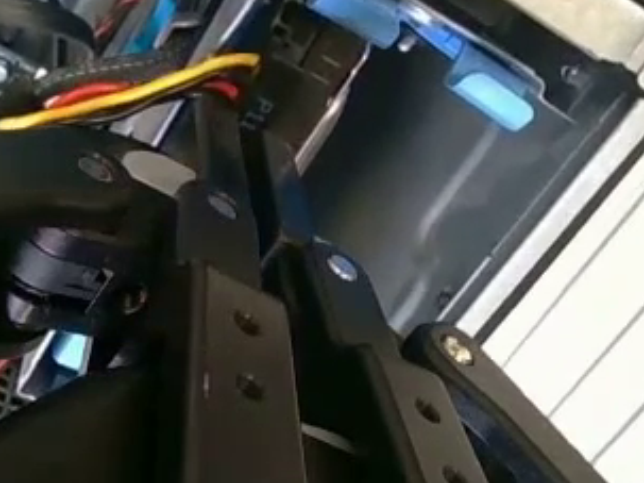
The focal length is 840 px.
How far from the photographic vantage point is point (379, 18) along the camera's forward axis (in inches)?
5.80

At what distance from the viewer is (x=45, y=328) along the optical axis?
0.103 meters

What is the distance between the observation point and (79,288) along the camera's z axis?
0.340ft

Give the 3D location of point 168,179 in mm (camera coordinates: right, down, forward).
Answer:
(-22, -9, 118)

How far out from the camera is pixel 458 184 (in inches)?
8.13

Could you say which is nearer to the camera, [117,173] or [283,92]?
[117,173]

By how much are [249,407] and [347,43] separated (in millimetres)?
93

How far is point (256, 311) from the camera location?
0.095 meters

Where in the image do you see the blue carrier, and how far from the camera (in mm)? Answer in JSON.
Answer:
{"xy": [358, 7], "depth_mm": 146}

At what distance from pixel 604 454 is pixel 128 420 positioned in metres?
0.413

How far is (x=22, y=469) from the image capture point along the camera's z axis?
0.070 metres

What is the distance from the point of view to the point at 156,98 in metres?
0.147

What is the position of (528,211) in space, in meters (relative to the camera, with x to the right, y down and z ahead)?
(0.040, -0.006, 0.174)

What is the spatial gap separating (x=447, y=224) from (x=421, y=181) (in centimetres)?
2.0

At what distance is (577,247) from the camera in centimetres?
38.7

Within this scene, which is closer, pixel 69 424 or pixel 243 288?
pixel 69 424

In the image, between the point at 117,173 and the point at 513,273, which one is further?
the point at 513,273
